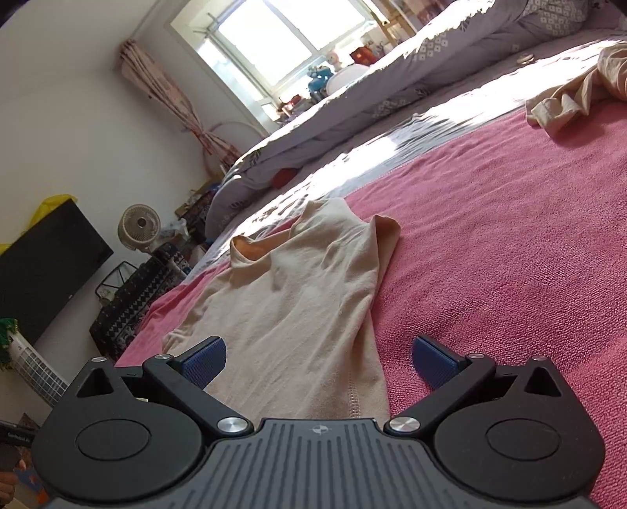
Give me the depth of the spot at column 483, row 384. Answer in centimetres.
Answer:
roughly 7.0 cm
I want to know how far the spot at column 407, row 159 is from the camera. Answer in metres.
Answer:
roughly 0.424 m
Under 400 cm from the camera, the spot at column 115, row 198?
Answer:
yes
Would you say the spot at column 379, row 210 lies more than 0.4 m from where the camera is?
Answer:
no
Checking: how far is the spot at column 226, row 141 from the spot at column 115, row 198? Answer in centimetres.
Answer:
roughly 112.1 cm
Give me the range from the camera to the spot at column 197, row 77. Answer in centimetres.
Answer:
roughly 205.2 cm
